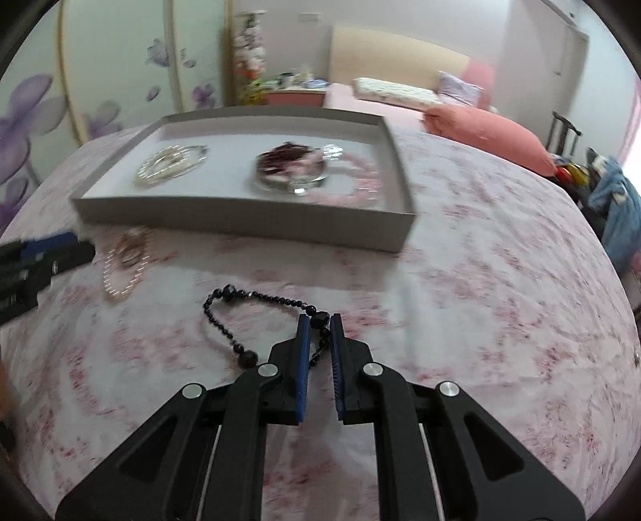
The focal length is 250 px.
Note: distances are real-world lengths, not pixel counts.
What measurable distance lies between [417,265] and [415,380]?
79mm

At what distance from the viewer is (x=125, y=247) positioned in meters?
0.157

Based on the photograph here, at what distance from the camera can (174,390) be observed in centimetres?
9.9

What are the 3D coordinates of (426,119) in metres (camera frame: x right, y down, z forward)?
(0.632, -0.839, 1.207)

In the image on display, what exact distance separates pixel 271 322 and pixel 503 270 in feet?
0.599

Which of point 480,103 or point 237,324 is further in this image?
point 480,103

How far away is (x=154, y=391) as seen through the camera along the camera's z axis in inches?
3.78

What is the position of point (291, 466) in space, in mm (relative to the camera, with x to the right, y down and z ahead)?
(-13, 93, 83)

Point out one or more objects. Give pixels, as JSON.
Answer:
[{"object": "black bead bracelet", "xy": [224, 321]}]

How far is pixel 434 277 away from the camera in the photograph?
0.510 ft

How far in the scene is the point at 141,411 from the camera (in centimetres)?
8.7

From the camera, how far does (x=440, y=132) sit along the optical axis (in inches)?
41.33

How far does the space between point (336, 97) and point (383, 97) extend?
32.8 cm

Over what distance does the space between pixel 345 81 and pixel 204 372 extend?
2215mm

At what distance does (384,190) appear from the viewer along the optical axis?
21.0 cm

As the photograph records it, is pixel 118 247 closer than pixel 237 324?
No

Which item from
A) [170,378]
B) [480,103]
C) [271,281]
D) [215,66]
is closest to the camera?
[170,378]

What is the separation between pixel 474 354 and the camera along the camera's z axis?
0.119m
